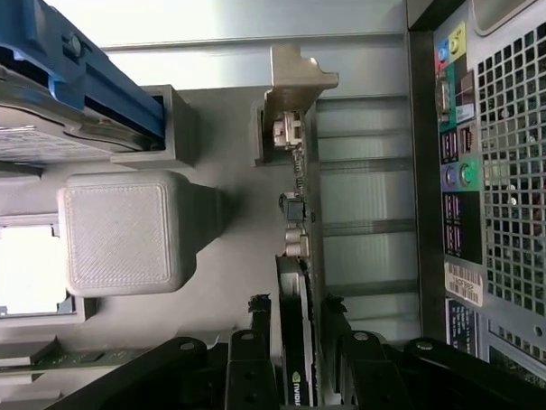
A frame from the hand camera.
Query: Give a pixel on a silver bracket, and its distance along the optical axis in cm. Format: JSON
Result: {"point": [296, 79], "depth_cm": 10.0}
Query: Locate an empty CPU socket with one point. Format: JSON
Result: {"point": null}
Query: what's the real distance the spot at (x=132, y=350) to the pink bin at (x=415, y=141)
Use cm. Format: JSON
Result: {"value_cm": null}
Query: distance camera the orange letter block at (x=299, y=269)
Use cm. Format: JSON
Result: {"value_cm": null}
